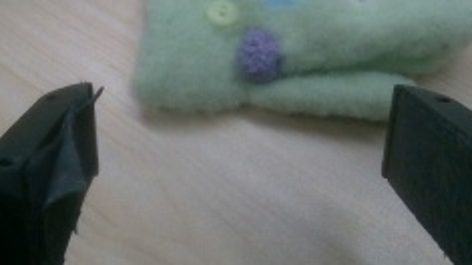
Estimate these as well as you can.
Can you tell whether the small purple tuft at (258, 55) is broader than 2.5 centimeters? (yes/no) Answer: No.
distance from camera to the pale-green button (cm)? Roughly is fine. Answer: 15 centimeters.
